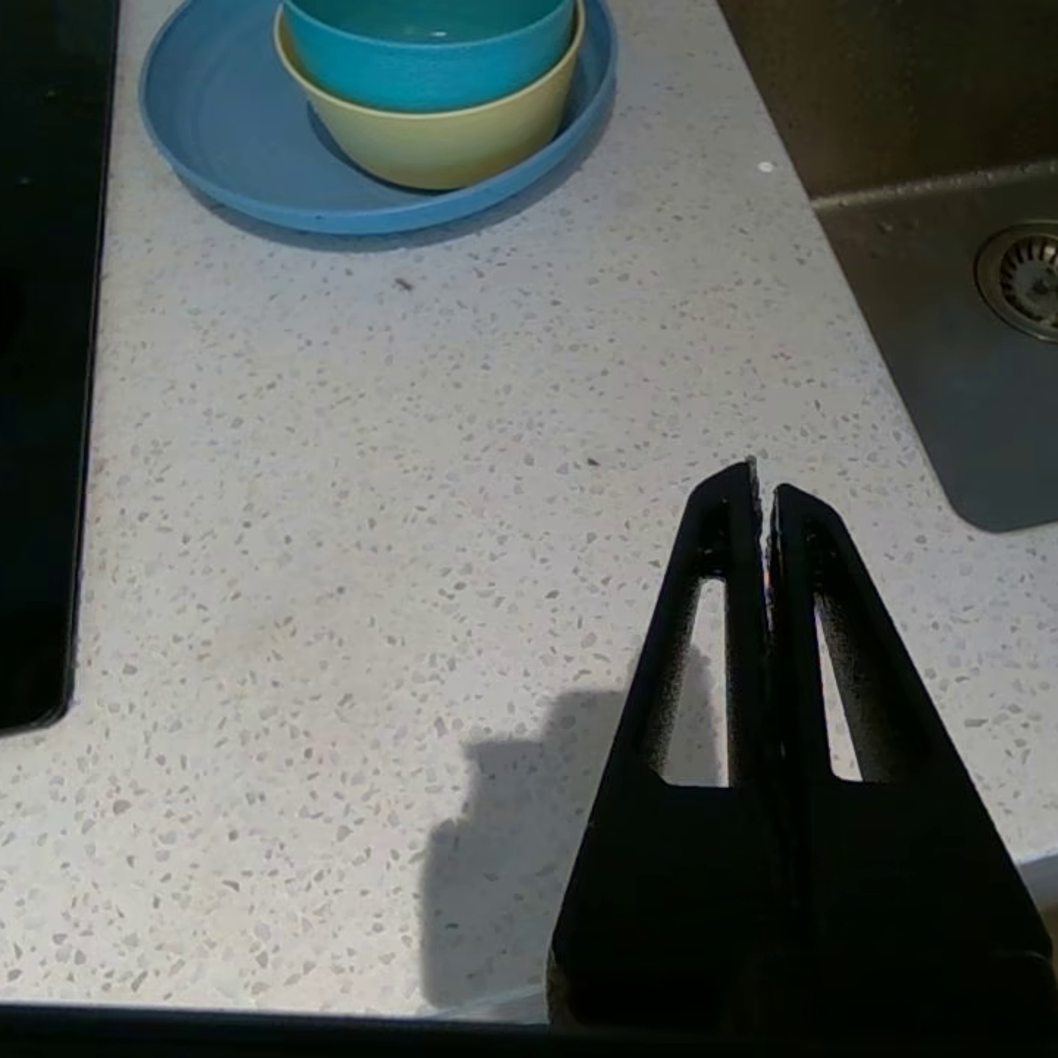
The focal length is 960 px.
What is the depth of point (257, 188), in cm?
39.6
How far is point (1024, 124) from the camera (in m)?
0.697
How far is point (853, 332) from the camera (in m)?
0.371
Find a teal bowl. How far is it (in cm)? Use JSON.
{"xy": [415, 56], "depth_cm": 33.9}
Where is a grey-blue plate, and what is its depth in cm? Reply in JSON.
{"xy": [244, 144], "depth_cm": 41.2}
